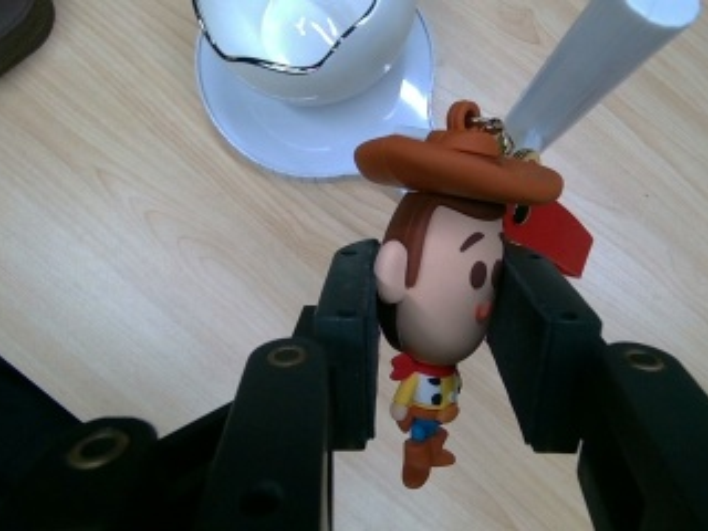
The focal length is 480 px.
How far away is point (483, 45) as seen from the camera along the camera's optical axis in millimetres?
354

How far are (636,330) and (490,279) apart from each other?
0.312 metres

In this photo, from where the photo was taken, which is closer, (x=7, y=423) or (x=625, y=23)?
(x=625, y=23)

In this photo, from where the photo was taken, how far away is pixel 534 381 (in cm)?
7.7

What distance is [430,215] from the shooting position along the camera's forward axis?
9.0 centimetres

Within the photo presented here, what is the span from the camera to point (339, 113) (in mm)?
342

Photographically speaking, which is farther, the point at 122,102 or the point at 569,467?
the point at 122,102

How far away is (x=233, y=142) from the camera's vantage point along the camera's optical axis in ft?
1.122

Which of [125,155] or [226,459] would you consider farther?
[125,155]

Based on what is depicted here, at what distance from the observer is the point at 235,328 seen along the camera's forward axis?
35.0cm

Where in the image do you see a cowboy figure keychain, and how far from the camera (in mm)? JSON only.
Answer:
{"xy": [439, 275], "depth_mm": 89}

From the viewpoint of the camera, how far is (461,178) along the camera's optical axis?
0.084 meters

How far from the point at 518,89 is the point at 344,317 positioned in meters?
0.334

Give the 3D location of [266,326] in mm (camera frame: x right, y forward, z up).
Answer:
(-61, 349, -43)

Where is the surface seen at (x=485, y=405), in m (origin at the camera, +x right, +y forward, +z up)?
(0.096, 0.341, -0.102)

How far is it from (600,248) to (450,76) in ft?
0.563

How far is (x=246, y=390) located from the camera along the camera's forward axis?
2.56 inches

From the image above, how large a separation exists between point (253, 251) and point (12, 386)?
0.229m
